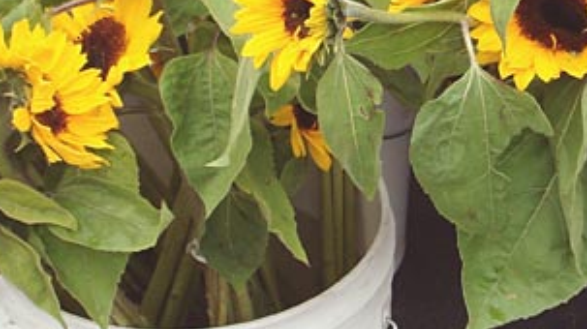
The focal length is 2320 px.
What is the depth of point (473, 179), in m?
1.765
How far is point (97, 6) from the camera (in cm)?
184.8
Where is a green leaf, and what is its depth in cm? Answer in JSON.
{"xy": [525, 240], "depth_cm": 181.6}
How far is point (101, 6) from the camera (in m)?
1.847
